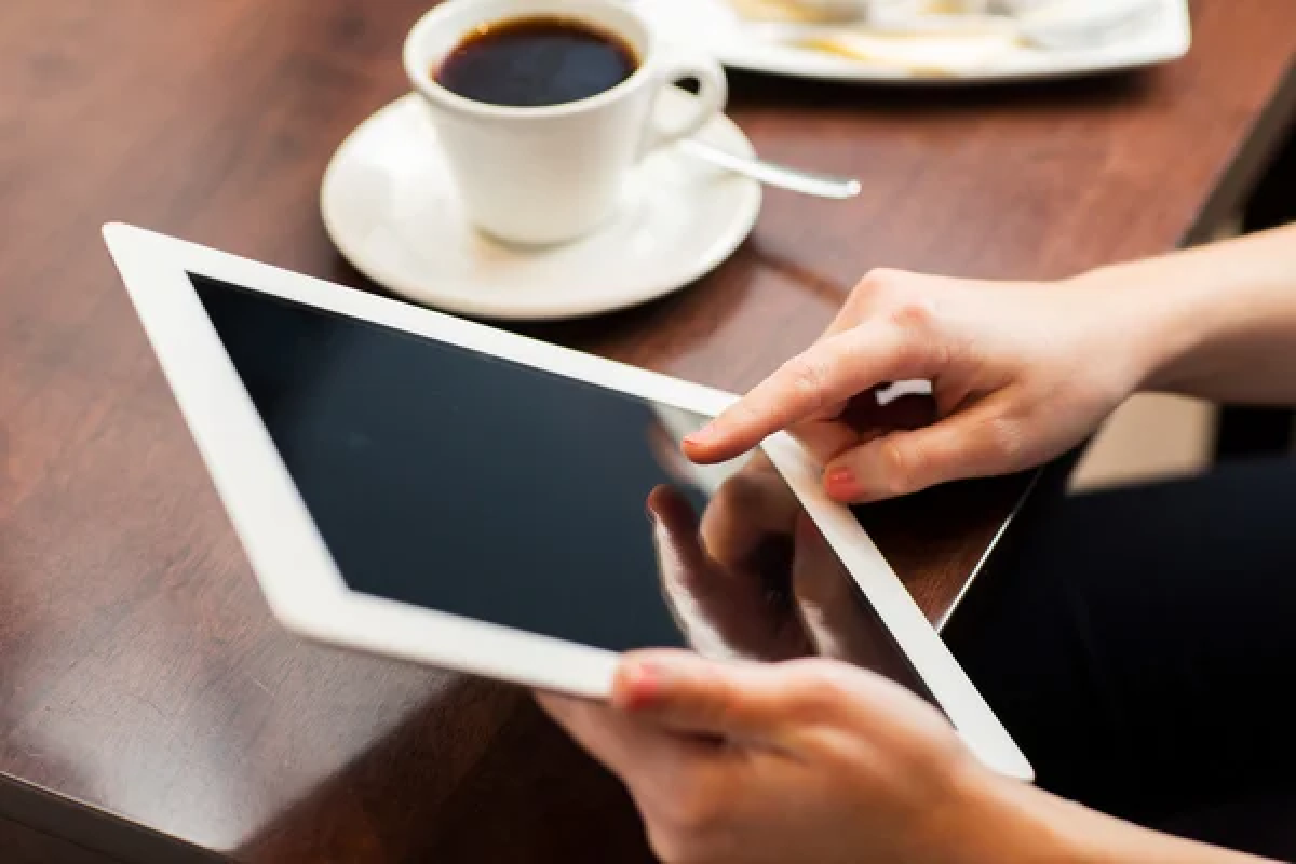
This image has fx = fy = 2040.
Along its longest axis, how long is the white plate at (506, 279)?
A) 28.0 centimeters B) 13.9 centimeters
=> B
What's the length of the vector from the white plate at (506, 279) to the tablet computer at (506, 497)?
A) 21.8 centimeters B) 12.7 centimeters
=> B
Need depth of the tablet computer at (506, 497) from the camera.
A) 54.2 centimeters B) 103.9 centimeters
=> A
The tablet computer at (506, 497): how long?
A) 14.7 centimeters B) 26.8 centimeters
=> B
